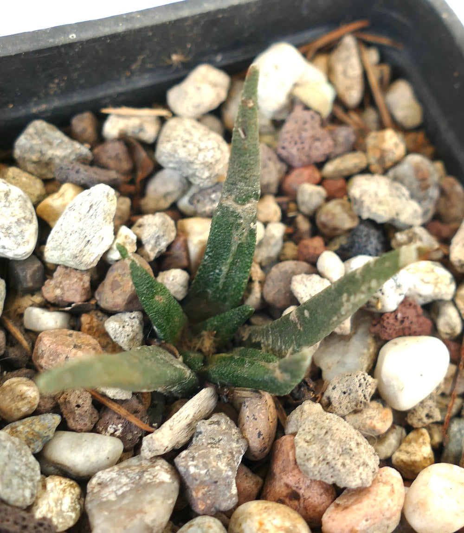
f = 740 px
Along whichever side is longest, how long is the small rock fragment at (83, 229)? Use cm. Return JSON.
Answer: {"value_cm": 1.1}
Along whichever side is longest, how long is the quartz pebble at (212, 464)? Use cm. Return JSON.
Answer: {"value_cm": 1.1}
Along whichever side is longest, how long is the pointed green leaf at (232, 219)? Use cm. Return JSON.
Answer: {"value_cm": 2.9}
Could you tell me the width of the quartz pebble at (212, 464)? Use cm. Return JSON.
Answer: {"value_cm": 0.7}
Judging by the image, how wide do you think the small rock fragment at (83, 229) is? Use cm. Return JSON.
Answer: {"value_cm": 0.7}
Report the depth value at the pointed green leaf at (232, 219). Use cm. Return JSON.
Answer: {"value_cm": 8.6}
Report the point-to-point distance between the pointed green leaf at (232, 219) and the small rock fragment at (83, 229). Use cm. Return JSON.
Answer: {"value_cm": 1.8}
